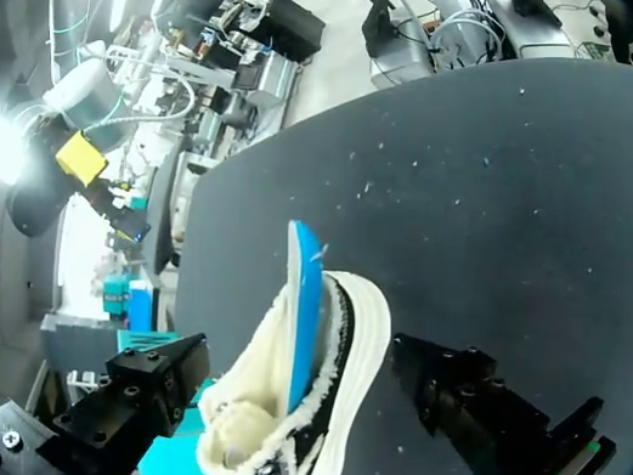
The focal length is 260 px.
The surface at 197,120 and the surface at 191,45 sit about 138.7 cm from each other.
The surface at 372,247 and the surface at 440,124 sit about 10.7 cm from each other.
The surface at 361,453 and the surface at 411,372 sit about 14.1 cm from each other.
